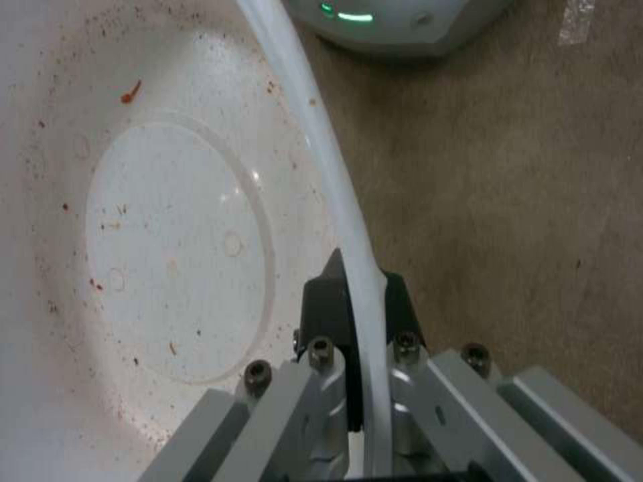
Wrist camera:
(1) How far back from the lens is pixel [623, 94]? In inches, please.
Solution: around 21.8 inches
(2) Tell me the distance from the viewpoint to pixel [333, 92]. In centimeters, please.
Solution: around 75.5 centimeters
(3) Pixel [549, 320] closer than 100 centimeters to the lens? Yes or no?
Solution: yes
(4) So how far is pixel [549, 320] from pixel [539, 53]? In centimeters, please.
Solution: around 36.9 centimeters
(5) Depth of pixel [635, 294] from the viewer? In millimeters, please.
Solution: around 563 millimeters
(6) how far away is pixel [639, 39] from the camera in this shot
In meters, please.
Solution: around 0.541 meters
